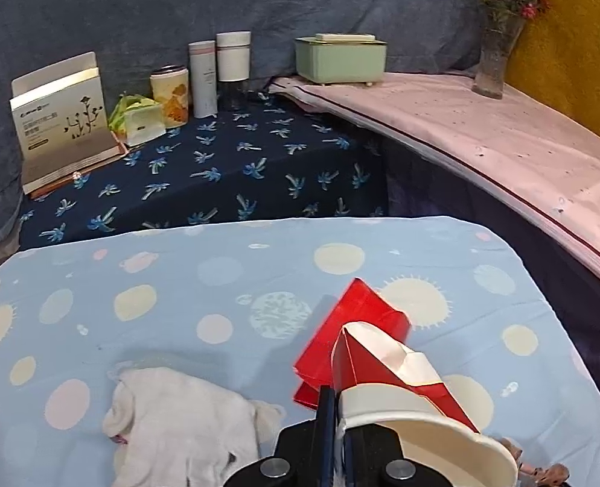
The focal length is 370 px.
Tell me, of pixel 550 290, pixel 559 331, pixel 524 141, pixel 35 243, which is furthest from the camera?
pixel 524 141

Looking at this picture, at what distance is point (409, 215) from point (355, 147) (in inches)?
8.26

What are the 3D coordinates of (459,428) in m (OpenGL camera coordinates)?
(0.050, -0.057, -0.098)

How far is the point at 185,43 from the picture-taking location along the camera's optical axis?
2.466 feet

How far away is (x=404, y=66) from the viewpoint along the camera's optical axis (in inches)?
40.35

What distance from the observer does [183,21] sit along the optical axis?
2.344 feet

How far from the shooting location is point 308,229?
398 millimetres

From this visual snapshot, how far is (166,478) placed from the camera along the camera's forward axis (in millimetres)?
179

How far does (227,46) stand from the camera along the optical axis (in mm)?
784

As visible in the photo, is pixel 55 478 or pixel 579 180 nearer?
pixel 55 478

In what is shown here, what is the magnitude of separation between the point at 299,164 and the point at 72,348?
1.619 feet

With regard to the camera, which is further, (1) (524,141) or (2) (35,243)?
(1) (524,141)

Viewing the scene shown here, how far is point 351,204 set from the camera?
793 millimetres

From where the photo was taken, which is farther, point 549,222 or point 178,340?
point 549,222

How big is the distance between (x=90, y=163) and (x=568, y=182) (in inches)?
32.64

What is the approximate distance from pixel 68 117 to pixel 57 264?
1.518 feet

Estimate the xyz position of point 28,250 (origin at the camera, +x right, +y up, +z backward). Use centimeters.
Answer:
(-38.3, 0.7, -42.1)

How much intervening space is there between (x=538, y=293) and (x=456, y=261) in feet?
0.314

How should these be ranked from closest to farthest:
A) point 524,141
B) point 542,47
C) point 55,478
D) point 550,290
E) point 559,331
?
point 55,478 → point 559,331 → point 550,290 → point 524,141 → point 542,47

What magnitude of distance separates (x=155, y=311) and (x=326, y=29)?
86.2 cm

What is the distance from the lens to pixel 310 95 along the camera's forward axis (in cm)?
79.0

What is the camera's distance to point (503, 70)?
0.891m

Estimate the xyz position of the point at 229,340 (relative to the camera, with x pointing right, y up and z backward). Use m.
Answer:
(-0.057, -0.074, -0.281)
